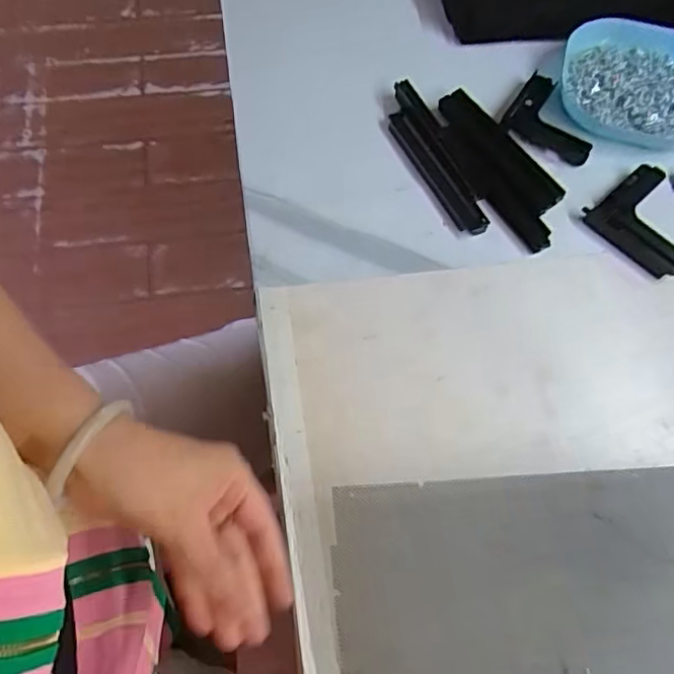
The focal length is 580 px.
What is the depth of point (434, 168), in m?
0.450
